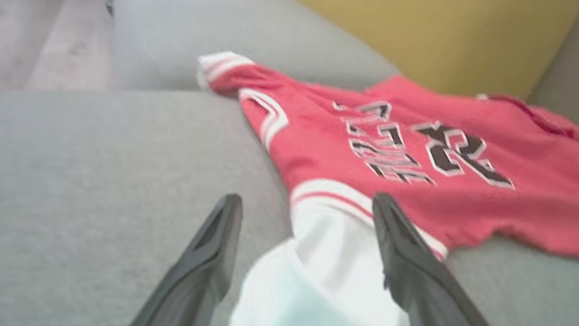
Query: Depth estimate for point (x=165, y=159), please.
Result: around 0.229 m
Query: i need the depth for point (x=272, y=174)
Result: around 0.236 m
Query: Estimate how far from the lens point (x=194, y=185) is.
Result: around 0.212 m
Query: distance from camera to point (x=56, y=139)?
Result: around 0.227 m
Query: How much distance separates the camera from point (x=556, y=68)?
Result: around 0.768 m
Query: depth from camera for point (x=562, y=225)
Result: around 0.258 m
